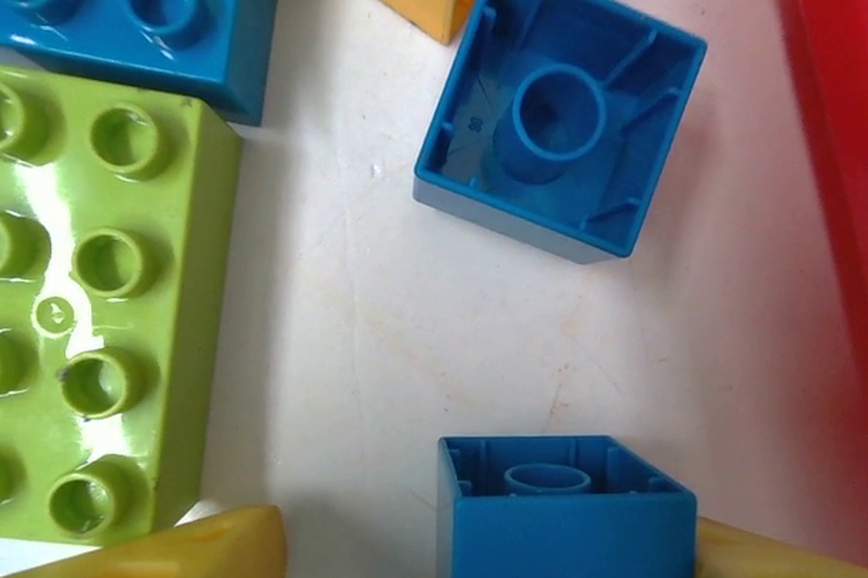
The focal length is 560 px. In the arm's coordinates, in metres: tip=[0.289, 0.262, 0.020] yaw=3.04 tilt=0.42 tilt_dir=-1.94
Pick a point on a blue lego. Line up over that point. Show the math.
Blue lego: at (568, 87)
Where the gripper would land: (462, 534)
Offset right in the picture ≈ 0.014 m
Offset up in the picture ≈ 0.070 m
Picture right, in the arm's axes = (cos(yaw), sin(yaw)) = (cos(3.04), sin(3.04)) = (-0.995, 0.101)
Picture up, in the arm's axes = (-sin(yaw), cos(yaw)) = (-0.101, -0.995)
Move = offset right × picture right + offset up × picture up = 0.014 × (-0.995, 0.101) + 0.070 × (-0.101, -0.995) = (-0.021, -0.068) m
Goal = tip + move = (0.289, 0.262) + (-0.021, -0.068) = (0.268, 0.194) m
Distance to move = √((-0.021)² + (-0.068)²) = 0.071 m
Lined up already (within 0.02 m)? 0.071 ≥ 0.02, so no
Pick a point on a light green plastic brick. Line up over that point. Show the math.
Light green plastic brick: at (119, 176)
Where the gripper would land: (462, 534)
Offset right in the picture ≈ -0.048 m
Offset up in the picture ≈ 0.056 m
Picture right, in the arm's axes = (cos(yaw), sin(yaw)) = (cos(3.04), sin(3.04)) = (-0.995, 0.101)
Picture up, in the arm's axes = (-sin(yaw), cos(yaw)) = (-0.101, -0.995)
Move = offset right × picture right + offset up × picture up = -0.048 × (-0.995, 0.101) + 0.056 × (-0.101, -0.995) = (0.042, -0.061) m
Goal = tip + move = (0.289, 0.262) + (0.042, -0.061) = (0.331, 0.201) m
Distance to move = √(0.042² + (-0.061)²) = 0.074 m
Lined up already (within 0.02 m)? 0.074 ≥ 0.02, so no
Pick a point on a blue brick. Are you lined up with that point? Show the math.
Blue brick: at (197, 44)
Where the gripper would land: (462, 534)
Offset right in the picture ≈ -0.038 m
Offset up in the picture ≈ 0.074 m
Picture right, in the arm's axes = (cos(yaw), sin(yaw)) = (cos(3.04), sin(3.04)) = (-0.995, 0.101)
Picture up, in the arm's axes = (-sin(yaw), cos(yaw)) = (-0.101, -0.995)
Move = offset right × picture right + offset up × picture up = -0.038 × (-0.995, 0.101) + 0.074 × (-0.101, -0.995) = (0.030, -0.077) m
Goal = tip + move = (0.289, 0.262) + (0.030, -0.077) = (0.319, 0.185) m
Distance to move = √(0.030² + (-0.077)²) = 0.083 m
Lined up (within 0.02 m)? 0.083 ≥ 0.02, so no
